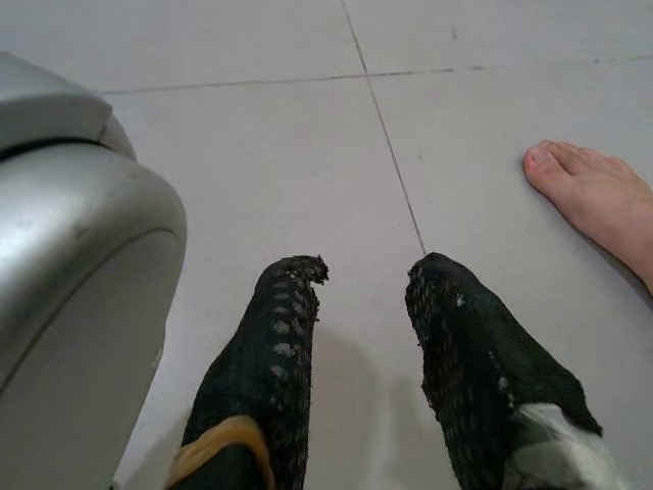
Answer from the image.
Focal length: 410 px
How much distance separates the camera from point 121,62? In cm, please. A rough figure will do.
around 41 cm
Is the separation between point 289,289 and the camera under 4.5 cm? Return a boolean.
false
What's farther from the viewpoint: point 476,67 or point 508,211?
point 476,67
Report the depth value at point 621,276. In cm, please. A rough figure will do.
around 41 cm
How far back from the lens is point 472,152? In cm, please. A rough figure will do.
around 44 cm
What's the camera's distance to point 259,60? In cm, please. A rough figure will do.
around 44 cm
